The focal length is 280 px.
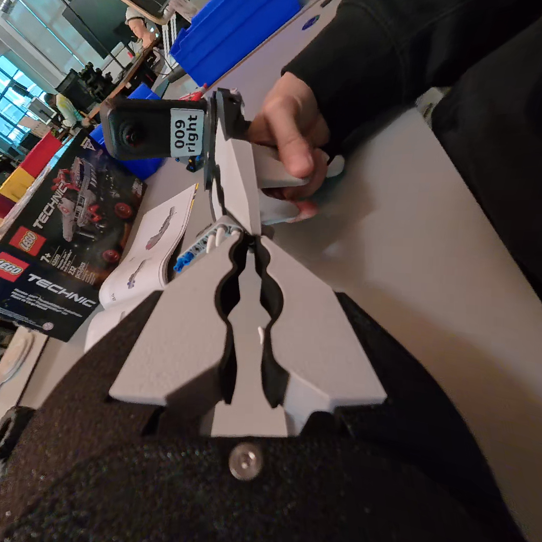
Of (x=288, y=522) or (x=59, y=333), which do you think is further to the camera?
(x=59, y=333)

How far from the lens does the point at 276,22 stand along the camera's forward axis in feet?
1.91

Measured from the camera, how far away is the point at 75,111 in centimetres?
333.0

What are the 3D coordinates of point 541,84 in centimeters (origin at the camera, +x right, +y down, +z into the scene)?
(13.1, -9.3, 15.0)

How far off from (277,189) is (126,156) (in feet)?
0.43

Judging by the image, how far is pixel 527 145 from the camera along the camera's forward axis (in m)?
0.15

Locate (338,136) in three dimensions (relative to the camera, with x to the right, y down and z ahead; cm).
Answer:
(5.7, -12.1, 25.5)

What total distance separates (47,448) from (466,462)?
0.08m

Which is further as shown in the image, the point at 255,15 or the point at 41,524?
the point at 255,15

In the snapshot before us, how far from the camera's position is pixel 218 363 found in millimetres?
71

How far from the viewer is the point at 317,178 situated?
232 millimetres

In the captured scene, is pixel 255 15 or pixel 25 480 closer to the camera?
pixel 25 480

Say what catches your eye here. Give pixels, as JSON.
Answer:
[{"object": "open instruction booklet", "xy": [153, 252]}, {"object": "light-grey beam", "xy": [216, 236]}]

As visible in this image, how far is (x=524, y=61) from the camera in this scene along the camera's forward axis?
165 millimetres

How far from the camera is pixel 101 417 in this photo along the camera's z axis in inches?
2.27

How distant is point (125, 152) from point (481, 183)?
0.25 meters

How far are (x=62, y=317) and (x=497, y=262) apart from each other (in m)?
0.47

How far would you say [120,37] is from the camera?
151.14 inches
